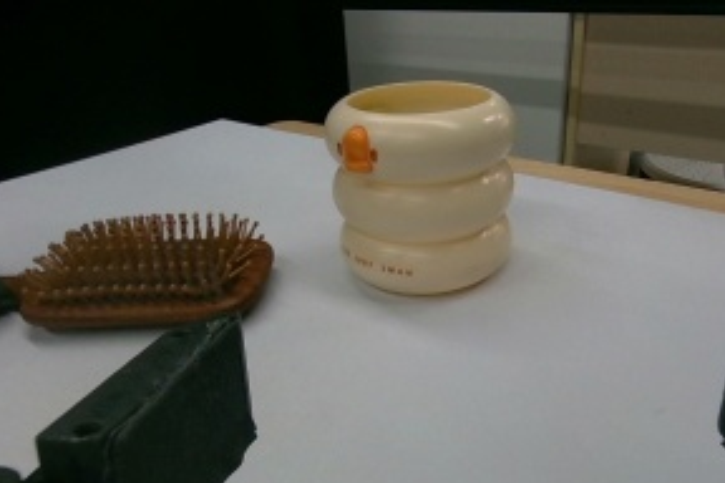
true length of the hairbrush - 15.2cm
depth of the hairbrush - 29.1cm
